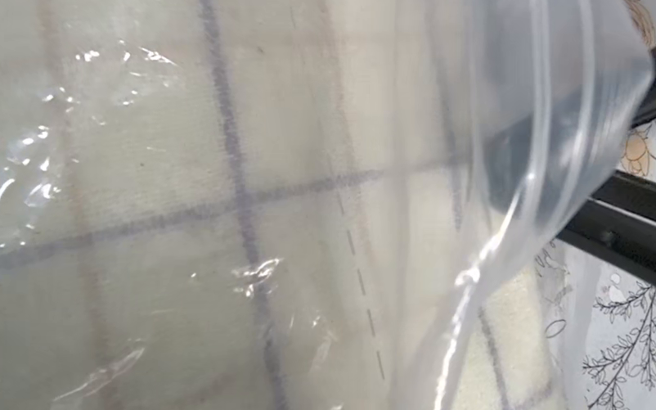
Prompt: What is the distance between the camera and the surface at <183, 150>? I need it in cm. No need to be exact.
Response: 12 cm

Prompt: Is the surface at <179, 89> out past 5 cm from the camera? Write 1 for yes and 0 for no.
Response: 1

Prompt: So how far away from us is the surface at <251, 66> in this picture? I need it in cm. No need to be exact.
Response: 14 cm

Prompt: Checking: how far is the surface at <39, 186> from my camera right now? I need it in cm. No need to be exact.
Response: 12 cm

Prompt: Looking at this photo, what's the depth of the surface at <285, 210>? I need it in cm. No need to be exact.
Response: 14 cm

Prompt: What's the distance to the surface at <178, 231> from the camera position? I need it in cm. No need to be exact.
Response: 13 cm

Prompt: Any idea how far the surface at <580, 385> is from the surface at <179, 89>? I need it in cm. No need to be exact.
Response: 17 cm

Prompt: Estimate depth: the surface at <580, 385>. I need it in cm. No need to be exact.
Response: 20 cm

